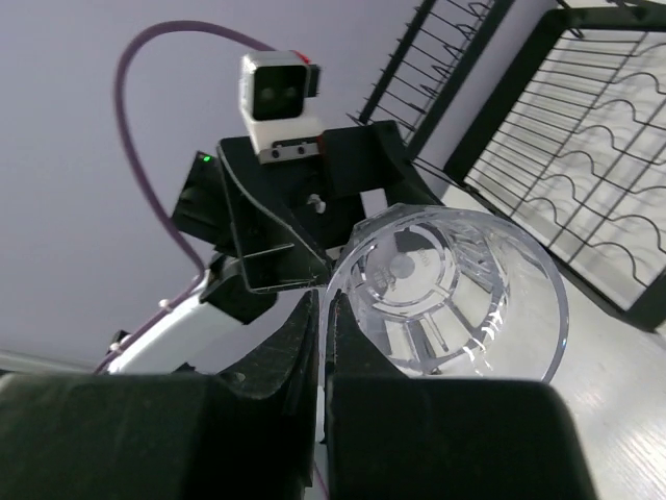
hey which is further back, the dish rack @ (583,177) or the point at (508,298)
dish rack @ (583,177)
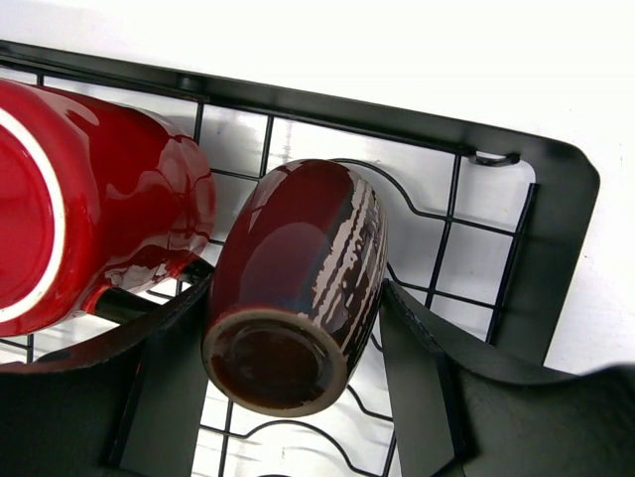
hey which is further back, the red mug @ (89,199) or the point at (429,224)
point at (429,224)
